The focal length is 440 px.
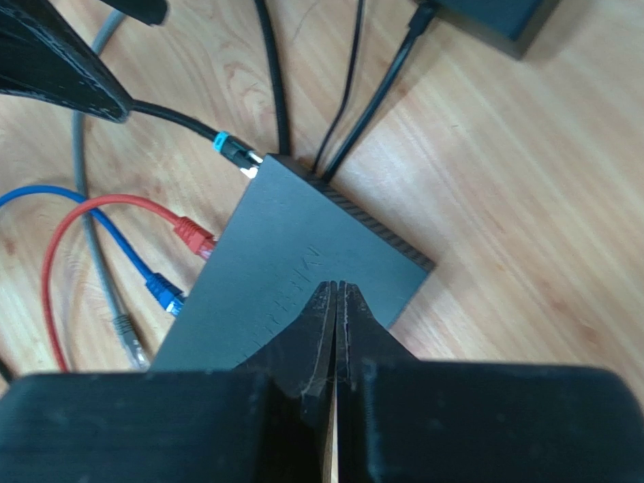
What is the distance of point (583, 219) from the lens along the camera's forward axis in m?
0.190

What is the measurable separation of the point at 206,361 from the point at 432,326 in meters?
0.129

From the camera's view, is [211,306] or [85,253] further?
[85,253]

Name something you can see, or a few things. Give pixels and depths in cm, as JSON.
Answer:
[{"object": "grey plug", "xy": [131, 340], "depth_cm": 31.0}]

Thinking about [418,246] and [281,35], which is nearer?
[418,246]

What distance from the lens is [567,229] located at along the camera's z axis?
0.634 feet

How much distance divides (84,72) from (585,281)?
214 millimetres

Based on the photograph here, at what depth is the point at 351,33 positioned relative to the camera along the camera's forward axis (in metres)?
0.229

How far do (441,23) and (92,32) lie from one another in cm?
24.6

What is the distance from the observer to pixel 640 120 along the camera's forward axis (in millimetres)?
178

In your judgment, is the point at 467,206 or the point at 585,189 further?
the point at 467,206

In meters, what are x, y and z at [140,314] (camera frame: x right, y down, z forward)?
(-0.129, 0.052, 0.317)

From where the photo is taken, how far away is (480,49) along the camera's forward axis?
0.202 metres

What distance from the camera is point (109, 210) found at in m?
0.321

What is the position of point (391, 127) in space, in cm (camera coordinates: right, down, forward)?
(3.6, -5.9, 22.5)

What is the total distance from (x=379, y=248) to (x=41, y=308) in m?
0.310

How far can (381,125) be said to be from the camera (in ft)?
0.744

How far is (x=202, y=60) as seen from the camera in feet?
0.897
